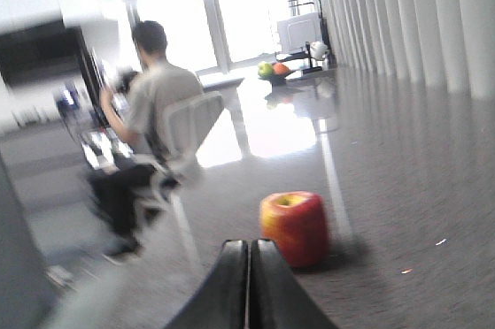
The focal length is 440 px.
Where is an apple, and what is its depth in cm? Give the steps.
Position in the image: (292, 216)
Edge pixels: (289, 192), (298, 266)
Span in the image = sqrt((298 - 289)^2 + (266 - 192)^2) = 75 px
Real span: about 7.2 cm
Depth = focal length * real span / span in the image = 440 * 7.2 / 75 = 42.2 cm
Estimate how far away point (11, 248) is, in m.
2.15
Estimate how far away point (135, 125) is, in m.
2.29
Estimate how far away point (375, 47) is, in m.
1.85
